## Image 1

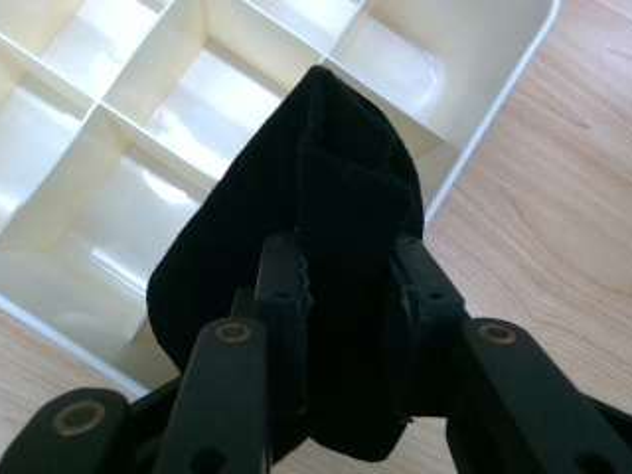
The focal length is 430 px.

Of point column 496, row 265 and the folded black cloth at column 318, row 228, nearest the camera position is the folded black cloth at column 318, row 228.
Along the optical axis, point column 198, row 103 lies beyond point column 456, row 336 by 13 centimeters.
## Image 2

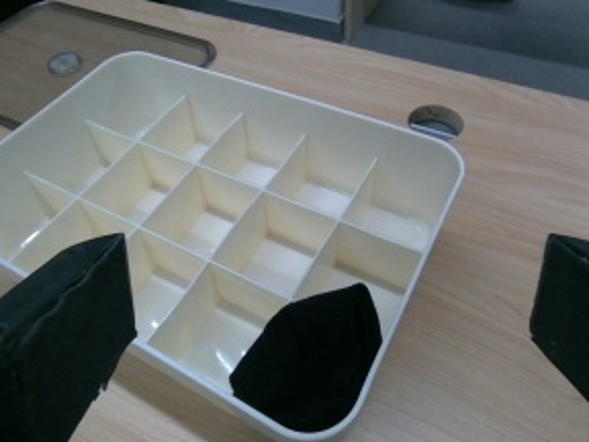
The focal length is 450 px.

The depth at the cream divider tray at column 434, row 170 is 29 centimeters.
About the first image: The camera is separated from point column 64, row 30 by 19 centimeters.
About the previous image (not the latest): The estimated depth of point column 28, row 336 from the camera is 19 centimeters.
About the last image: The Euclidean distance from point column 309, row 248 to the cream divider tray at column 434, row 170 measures 10 centimeters.
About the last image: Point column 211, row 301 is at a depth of 29 centimeters.
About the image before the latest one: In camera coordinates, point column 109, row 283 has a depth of 19 centimeters.
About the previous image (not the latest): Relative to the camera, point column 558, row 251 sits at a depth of 23 centimeters.
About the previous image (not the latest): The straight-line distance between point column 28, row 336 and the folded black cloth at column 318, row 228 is 17 centimeters.
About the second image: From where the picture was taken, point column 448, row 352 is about 28 centimeters away.
